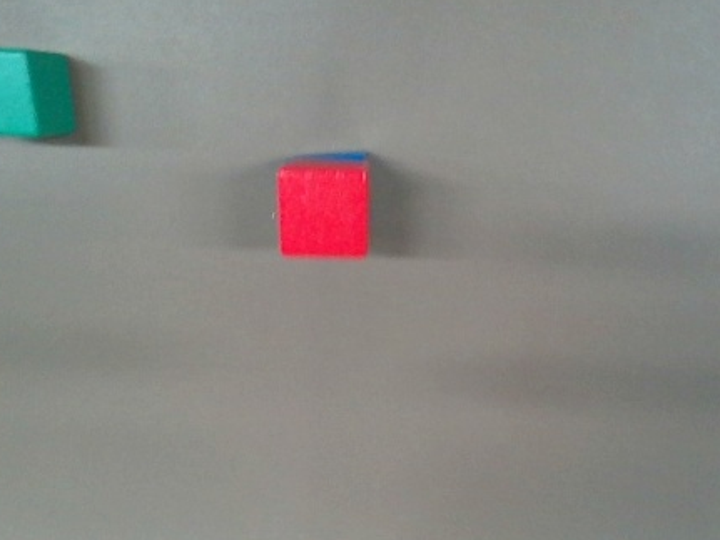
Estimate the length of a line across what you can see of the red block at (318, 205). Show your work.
Physical size ≈ 5.3 cm
Edge pixels: (276, 205), (370, 205)
Size in pixels = 370 - 276 = 94 px
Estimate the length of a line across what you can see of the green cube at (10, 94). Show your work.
Physical size ≈ 4.9 cm
Edge pixels: (10, 49), (10, 136)
Size in pixels = 136 - 49 = 87 px
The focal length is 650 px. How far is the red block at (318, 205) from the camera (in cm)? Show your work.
Distance = focal length × physical size / size in pixels = 650 × 5.3 / 94 = 36.6 cm
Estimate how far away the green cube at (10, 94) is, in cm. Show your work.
Distance = focal length × physical size / size in pixels = 650 × 4.9 / 87 = 36.6 cm
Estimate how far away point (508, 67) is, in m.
0.416
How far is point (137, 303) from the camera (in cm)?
48.3
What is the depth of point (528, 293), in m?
0.471
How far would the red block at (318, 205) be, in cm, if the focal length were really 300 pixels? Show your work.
Distance = focal length × physical size / size in pixels = 300 × 5.3 / 94 = 16.9 cm
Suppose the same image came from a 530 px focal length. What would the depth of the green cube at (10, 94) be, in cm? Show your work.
Distance = focal length × physical size / size in pixels = 530 × 4.9 / 87 = 29.9 cm
